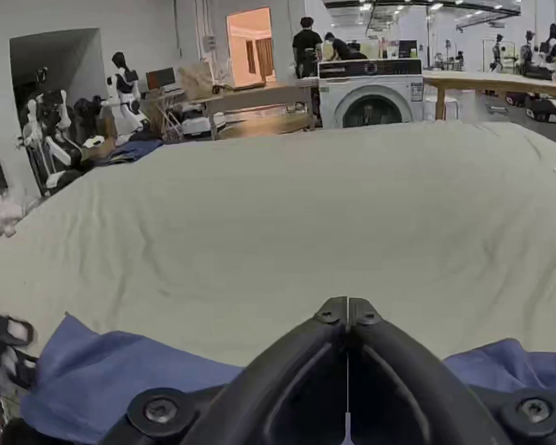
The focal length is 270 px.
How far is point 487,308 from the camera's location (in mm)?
244

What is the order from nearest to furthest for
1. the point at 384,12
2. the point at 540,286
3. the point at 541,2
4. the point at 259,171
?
the point at 540,286 < the point at 259,171 < the point at 541,2 < the point at 384,12

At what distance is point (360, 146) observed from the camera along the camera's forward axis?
796 millimetres

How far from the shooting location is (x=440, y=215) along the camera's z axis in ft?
1.365

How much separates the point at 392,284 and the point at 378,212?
0.596ft

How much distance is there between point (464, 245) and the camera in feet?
1.113

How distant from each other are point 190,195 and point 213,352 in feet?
1.537

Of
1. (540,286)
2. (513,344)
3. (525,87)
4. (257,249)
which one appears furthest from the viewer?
(525,87)

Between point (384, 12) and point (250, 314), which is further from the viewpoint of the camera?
point (384, 12)

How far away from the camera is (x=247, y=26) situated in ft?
18.308

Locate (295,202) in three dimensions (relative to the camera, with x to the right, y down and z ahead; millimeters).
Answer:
(35, -41, 563)

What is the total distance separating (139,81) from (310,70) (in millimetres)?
4001

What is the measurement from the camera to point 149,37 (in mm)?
4489

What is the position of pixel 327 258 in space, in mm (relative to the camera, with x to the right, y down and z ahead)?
(72, 55, 399)

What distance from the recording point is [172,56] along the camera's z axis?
519.8cm

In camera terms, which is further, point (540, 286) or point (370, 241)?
point (370, 241)

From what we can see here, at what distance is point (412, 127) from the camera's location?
890 mm

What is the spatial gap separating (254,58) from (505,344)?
24.339ft

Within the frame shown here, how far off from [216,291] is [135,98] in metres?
4.095

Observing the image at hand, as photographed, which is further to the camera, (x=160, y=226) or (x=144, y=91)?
(x=144, y=91)

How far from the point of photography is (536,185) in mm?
402

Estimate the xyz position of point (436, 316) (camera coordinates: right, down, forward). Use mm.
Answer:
(174, 116, 264)

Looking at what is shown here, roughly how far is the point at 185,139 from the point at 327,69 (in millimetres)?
3462
